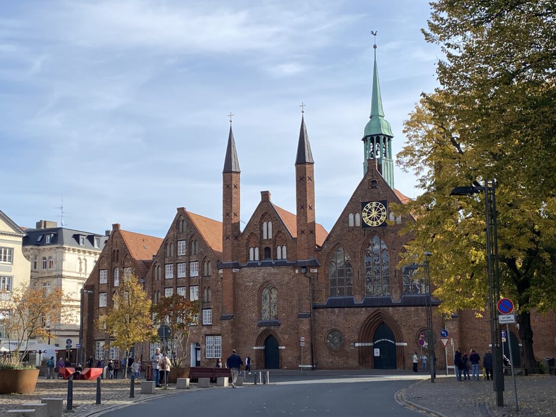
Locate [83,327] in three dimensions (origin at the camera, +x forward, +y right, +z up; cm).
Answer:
(6969, -1935, -1179)

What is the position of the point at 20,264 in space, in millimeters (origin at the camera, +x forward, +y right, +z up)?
(68125, -24982, -5408)

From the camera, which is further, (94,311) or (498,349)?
(94,311)

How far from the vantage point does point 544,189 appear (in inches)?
710

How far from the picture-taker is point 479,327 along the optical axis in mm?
54156

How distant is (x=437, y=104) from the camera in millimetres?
20750

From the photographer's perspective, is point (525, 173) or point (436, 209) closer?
point (525, 173)

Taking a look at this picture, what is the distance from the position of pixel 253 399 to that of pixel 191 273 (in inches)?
1622

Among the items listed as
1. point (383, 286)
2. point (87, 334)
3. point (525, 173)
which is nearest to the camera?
point (525, 173)

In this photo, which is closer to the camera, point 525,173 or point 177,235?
point 525,173

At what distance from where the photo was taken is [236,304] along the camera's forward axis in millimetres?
62000

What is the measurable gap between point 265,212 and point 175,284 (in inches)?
447

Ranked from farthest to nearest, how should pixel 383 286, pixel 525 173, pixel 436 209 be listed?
pixel 383 286, pixel 436 209, pixel 525 173

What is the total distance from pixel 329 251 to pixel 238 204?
9.84 meters

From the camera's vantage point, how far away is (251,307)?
61.5 meters

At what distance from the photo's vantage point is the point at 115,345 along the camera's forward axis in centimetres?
5209

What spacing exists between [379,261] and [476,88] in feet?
132

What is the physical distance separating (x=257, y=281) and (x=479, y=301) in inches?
1181

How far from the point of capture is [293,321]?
5969 cm

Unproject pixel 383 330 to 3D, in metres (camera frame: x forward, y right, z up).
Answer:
(57.88, 8.72, -10.11)

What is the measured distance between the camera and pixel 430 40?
835 inches

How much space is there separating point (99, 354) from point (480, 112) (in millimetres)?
57989

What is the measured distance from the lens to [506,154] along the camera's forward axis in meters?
19.1
